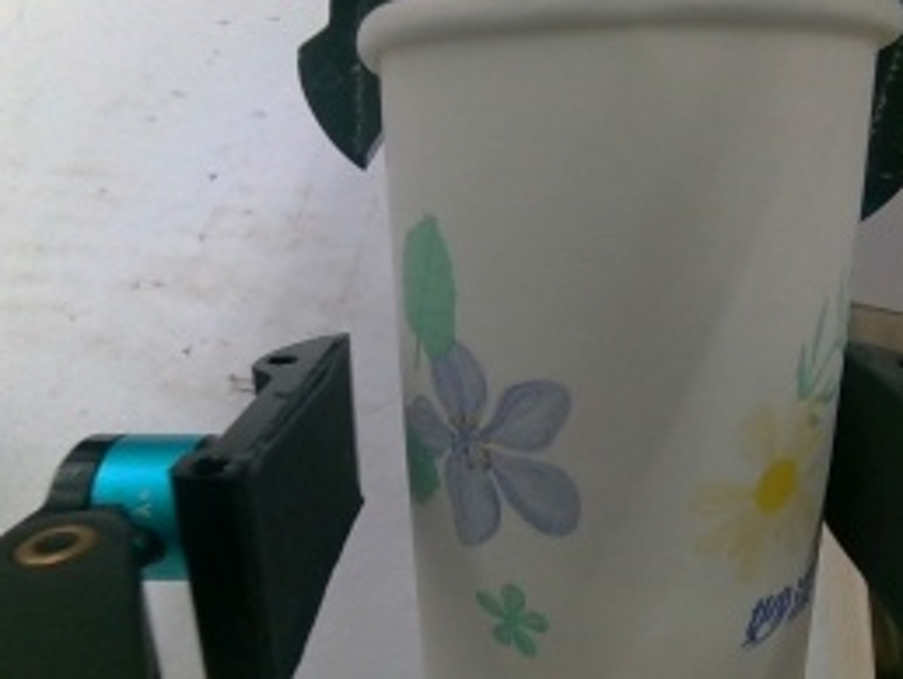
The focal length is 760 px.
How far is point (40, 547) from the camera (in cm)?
6.7
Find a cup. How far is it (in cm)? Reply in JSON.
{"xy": [628, 103], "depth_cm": 5.5}
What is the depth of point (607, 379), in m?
0.062
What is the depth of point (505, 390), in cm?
6.5
